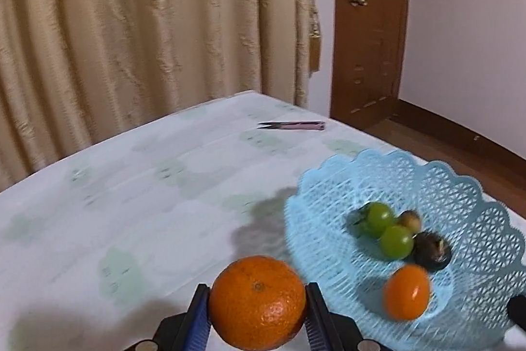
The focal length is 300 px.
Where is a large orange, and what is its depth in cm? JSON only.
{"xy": [256, 297], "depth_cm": 10.1}
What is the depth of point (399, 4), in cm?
160.1
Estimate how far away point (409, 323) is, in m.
0.194
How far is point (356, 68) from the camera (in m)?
1.628
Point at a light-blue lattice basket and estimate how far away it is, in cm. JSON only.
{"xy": [466, 316], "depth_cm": 18.1}
